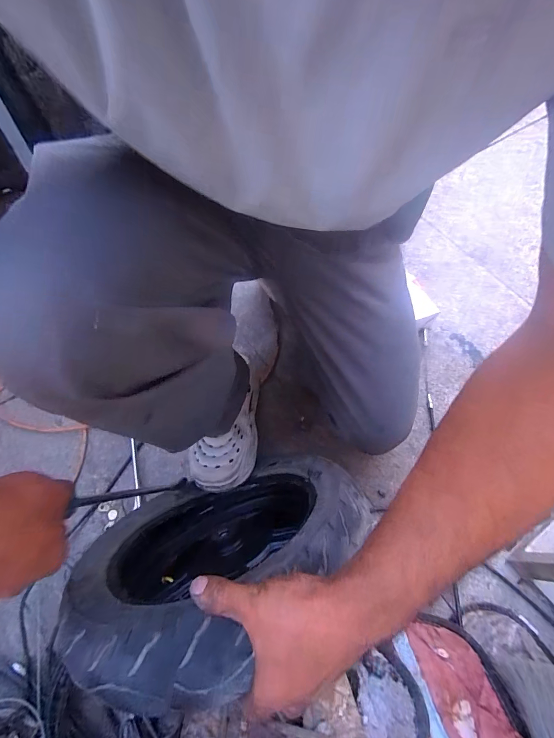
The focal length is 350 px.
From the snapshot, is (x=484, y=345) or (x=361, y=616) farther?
(x=484, y=345)

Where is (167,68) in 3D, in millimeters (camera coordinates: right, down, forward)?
(-62, -169, 195)

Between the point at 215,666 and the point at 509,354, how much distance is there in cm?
31.3

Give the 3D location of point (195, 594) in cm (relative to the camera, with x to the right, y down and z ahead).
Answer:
(-6.7, 18.3, 28.1)

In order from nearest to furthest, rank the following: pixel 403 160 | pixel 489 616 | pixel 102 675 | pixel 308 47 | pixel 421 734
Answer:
pixel 308 47, pixel 403 160, pixel 102 675, pixel 421 734, pixel 489 616

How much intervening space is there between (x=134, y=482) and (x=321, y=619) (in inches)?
19.36

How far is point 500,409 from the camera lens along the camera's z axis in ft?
0.698

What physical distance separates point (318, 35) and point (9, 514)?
0.326m

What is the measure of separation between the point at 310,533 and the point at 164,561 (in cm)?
28.2

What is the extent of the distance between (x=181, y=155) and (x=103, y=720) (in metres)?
0.707

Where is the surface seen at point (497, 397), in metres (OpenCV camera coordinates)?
(0.138, 0.018, 0.217)

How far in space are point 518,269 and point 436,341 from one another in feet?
0.936

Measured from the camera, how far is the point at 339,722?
0.377 m

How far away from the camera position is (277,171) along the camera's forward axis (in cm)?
25.5

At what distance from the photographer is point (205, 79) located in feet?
0.663

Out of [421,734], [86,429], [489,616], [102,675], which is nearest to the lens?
[102,675]

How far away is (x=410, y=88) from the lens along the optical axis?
18.6cm

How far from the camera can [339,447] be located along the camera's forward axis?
26.22 inches

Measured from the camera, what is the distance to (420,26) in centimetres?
16.4

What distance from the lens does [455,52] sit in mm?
166

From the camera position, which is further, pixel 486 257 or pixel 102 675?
pixel 486 257

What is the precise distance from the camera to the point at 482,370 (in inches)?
9.82

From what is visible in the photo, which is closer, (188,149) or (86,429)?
(188,149)
